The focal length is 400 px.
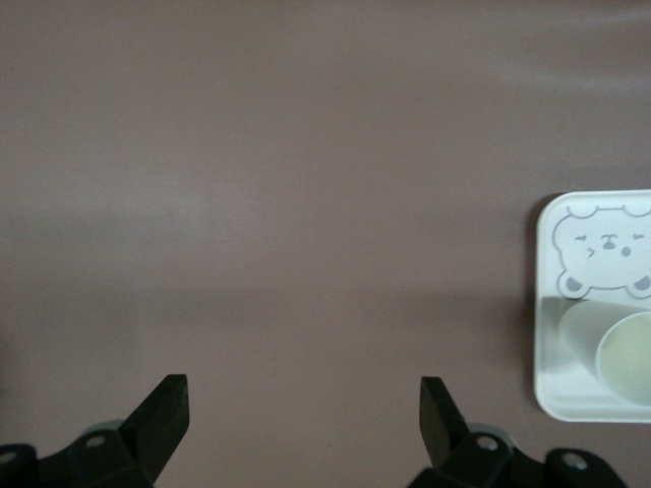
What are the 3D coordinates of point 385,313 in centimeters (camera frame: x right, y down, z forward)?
(5.6, 6.5, 39.5)

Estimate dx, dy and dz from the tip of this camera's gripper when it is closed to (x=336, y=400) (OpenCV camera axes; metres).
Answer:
(0.018, 0.095, 0.243)

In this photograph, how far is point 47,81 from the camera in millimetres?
408

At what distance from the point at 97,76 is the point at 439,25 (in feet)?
1.14

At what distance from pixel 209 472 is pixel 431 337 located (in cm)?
28.4

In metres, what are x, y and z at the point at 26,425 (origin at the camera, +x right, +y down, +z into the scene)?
(-0.343, 0.201, 0.445)

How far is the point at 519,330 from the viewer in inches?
15.15

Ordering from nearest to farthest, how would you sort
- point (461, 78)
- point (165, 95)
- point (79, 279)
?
1. point (461, 78)
2. point (165, 95)
3. point (79, 279)

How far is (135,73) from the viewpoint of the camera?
15.68 inches

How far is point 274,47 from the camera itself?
0.38m

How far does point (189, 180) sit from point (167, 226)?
5.3cm

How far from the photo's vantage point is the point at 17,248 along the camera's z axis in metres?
0.43

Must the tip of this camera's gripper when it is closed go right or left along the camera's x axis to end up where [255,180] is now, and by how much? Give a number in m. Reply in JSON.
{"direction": "left", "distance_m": 0.063}

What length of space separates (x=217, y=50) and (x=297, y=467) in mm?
438

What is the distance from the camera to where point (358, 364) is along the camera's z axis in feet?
1.32

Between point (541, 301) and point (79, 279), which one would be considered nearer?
point (541, 301)

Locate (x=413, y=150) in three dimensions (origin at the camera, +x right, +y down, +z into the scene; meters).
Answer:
(0.082, -0.094, 0.380)

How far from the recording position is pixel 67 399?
0.44 metres

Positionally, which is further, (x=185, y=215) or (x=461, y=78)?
(x=185, y=215)

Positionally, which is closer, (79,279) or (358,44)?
(358,44)

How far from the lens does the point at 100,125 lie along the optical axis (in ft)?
1.33

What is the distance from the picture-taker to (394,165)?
1.254 feet

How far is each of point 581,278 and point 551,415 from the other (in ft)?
0.44

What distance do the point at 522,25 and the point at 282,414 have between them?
448 millimetres

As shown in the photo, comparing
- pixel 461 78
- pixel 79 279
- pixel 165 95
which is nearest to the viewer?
pixel 461 78

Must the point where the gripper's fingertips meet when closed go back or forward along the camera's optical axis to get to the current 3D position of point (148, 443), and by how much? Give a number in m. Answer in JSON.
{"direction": "back", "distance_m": 0.045}

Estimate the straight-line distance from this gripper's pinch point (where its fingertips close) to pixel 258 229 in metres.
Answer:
0.26
